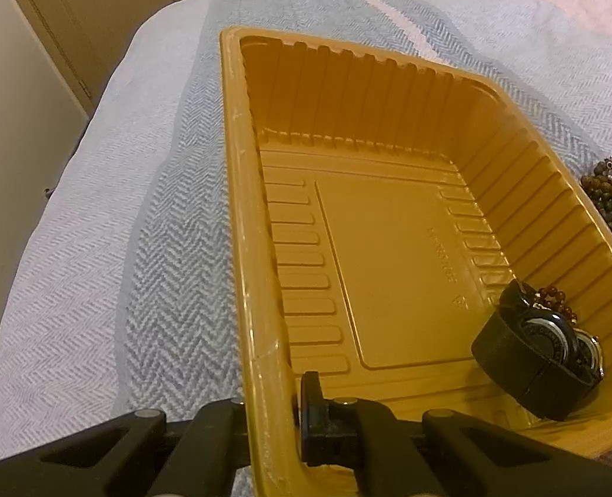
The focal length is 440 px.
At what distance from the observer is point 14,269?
1.367 meters

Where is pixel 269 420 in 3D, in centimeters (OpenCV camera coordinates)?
(-0.9, 4.5, 10.9)

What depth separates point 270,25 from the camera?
27.25 inches

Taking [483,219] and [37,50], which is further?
[37,50]

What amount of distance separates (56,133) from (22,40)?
0.533 metres

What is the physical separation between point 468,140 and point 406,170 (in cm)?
6.2

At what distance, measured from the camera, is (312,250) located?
0.229 meters

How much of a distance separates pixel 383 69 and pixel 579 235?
164 millimetres

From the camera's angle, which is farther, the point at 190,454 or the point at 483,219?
the point at 483,219

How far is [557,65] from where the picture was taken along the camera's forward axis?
39.5cm

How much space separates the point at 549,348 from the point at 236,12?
0.866m

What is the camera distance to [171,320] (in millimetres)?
277

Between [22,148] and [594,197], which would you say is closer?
[594,197]

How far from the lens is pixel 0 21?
4.837 feet

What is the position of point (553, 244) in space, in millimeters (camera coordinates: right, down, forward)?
(150, -4, 237)

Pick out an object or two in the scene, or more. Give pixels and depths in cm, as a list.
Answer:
- yellow tray (250, 231): 14.8 cm
- black watch (549, 339): 19.7 cm
- bed (103, 266): 33.3 cm

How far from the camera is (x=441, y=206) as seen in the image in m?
0.284

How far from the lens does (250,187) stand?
0.525 ft
